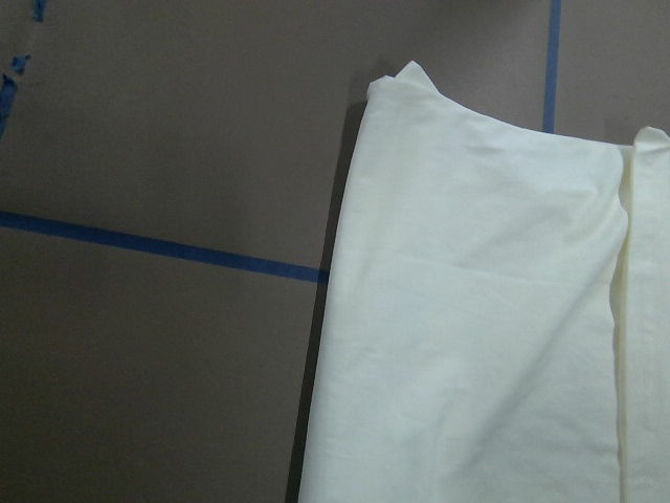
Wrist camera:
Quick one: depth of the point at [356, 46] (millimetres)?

380 mm.

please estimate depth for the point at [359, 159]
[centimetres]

36.0 cm.

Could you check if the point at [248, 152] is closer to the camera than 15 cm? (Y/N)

N.

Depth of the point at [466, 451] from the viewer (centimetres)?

33.4 cm.

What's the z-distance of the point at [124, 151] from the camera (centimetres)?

33.2 cm.

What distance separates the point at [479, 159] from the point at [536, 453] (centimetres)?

22.0 cm.

